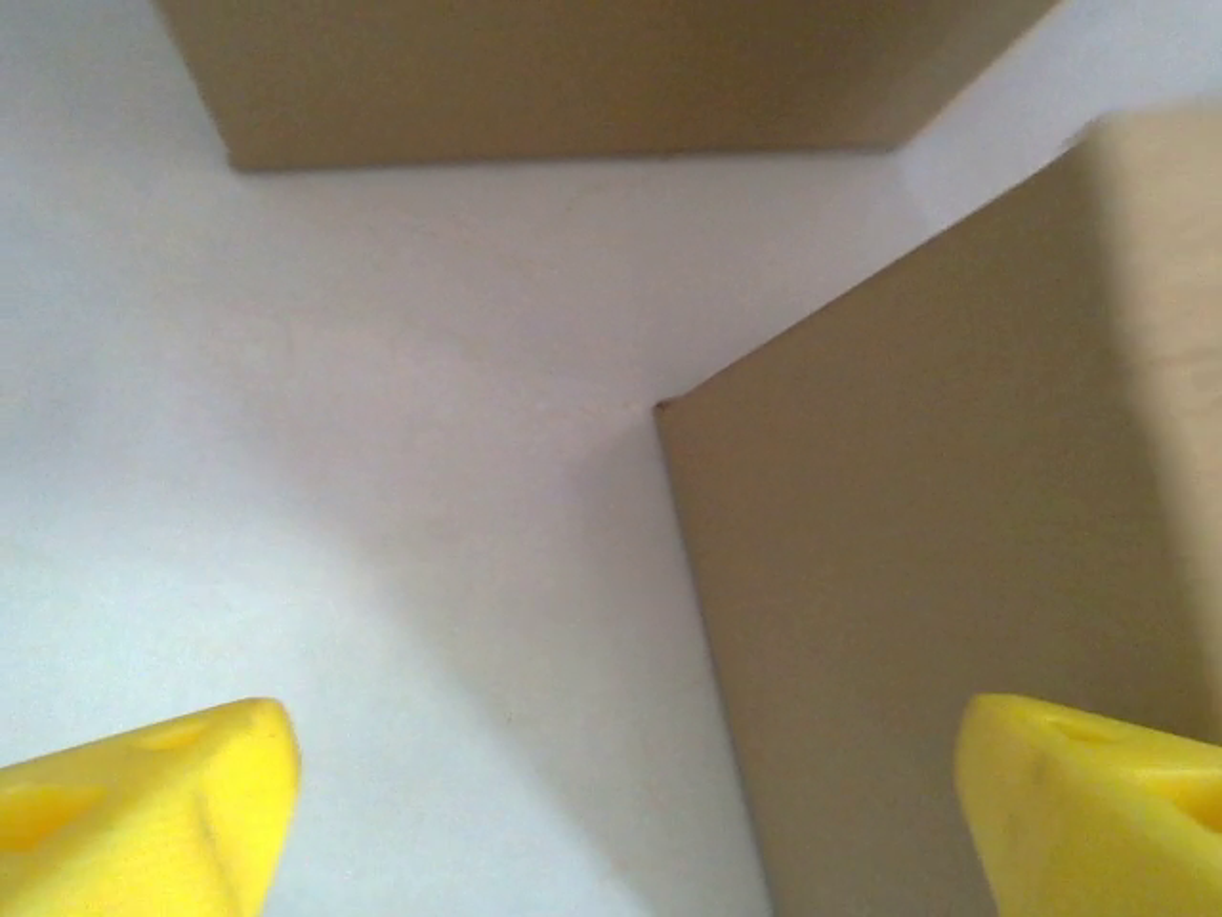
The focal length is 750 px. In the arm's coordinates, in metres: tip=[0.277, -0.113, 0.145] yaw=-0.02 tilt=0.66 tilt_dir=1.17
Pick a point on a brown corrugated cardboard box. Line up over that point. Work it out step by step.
Brown corrugated cardboard box: pixel (948, 495)
Going straight down, the gripper lands at: (498, 645)
Error right in the picture: about 0.057 m
Error up in the picture: about 0.032 m
Picture right, in the arm's axes = (cos(yaw), sin(yaw)) = (cos(-0.02), sin(-0.02)) = (1.000, -0.020)
Picture up, in the arm's axes = (-sin(yaw), cos(yaw)) = (0.020, 1.000)
Move = error right * picture right + error up * picture up = 0.057 * (1.000, -0.020) + 0.032 * (0.020, 1.000) = (0.058, 0.031) m
New position = tip + move = (0.277, -0.113) + (0.058, 0.031) = (0.335, -0.082) m
Distance to move = sqrt(0.058^2 + 0.031^2) = 0.066 m
Lined up to begin with (within 0.02 m)? 0.066 >= 0.02, so no
